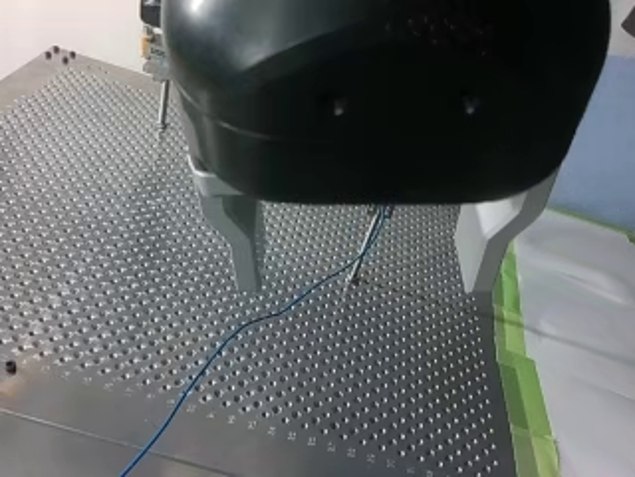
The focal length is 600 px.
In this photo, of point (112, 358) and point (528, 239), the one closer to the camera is point (112, 358).
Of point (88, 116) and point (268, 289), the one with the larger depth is point (88, 116).
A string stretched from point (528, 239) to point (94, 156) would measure 69 centimeters.
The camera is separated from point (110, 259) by 70 centimeters.
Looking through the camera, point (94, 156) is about 85 centimeters away.
